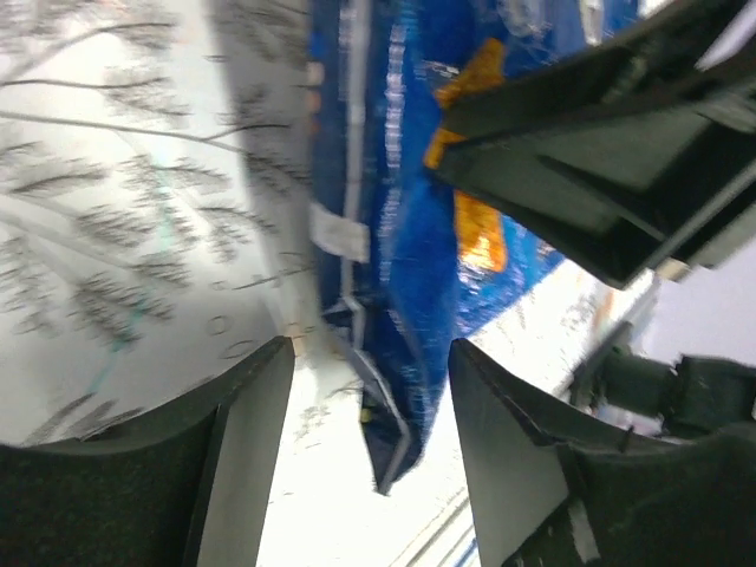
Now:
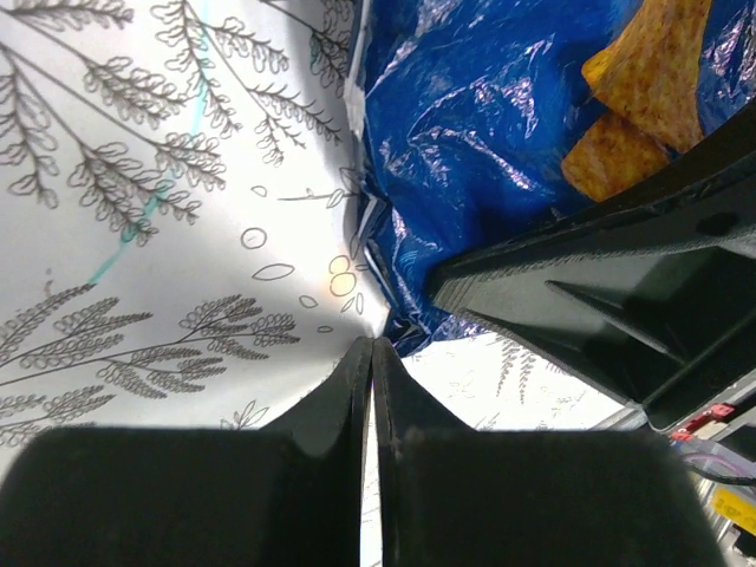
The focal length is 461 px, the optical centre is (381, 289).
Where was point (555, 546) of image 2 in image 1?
on the gripper
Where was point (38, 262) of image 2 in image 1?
[44, 385]
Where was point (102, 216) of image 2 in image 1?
[94, 335]
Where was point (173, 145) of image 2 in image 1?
[145, 265]
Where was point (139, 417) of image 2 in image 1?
hidden
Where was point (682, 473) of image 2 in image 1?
on the gripper
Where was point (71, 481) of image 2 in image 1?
on the gripper
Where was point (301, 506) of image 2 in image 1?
on the gripper
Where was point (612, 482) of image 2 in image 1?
on the gripper
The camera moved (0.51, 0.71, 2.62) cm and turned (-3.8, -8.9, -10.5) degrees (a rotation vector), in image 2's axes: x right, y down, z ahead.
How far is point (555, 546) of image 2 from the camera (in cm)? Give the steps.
In image 1: it moves with the camera, so can't triangulate
Depth by eye ≈ 2.9 cm
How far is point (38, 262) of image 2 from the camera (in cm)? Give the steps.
In image 1: (44, 385)
Lens distortion: small
Corrected for the turn = (44, 385) rotated by (3.8, 8.9, 10.5) degrees = (137, 296)
Parallax in x = 137 - 38 = 99 px
Pixels from centre = 137 - 381 = -244 px
Depth = (focal length · move right - pixels from centre · move ahead) / parallax = (461 · 0.51 - (-244) · 2.62) / 99 = (235.11 - (-639.28)) / 99 = 874.39 / 99 = 8.8 cm
